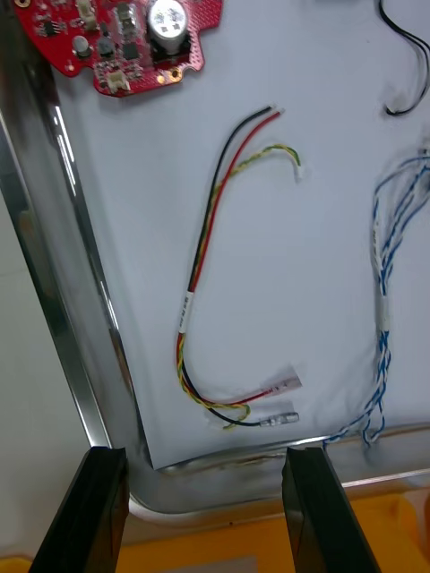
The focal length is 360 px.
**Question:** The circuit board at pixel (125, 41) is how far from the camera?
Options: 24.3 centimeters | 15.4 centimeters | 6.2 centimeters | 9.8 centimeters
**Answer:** 15.4 centimeters

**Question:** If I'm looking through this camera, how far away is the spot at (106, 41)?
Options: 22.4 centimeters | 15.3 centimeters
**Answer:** 15.3 centimeters

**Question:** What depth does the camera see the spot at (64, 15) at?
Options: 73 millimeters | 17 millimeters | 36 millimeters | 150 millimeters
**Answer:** 150 millimeters

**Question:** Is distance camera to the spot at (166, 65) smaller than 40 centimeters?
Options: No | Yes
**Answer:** Yes

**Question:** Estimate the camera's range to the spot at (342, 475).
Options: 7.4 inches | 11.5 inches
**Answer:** 7.4 inches

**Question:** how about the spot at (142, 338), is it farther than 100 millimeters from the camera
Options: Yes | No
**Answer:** Yes

